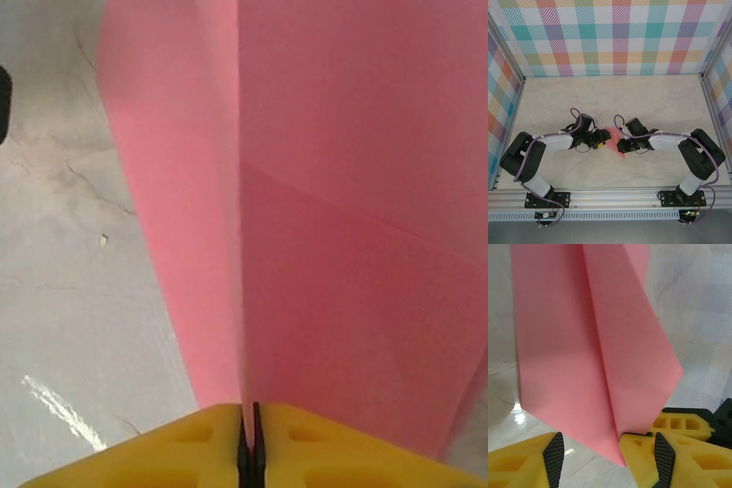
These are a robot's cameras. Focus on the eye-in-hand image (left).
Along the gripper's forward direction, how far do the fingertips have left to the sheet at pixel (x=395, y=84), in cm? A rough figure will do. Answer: ~3 cm
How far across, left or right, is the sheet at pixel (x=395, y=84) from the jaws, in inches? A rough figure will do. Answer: right by 1 in
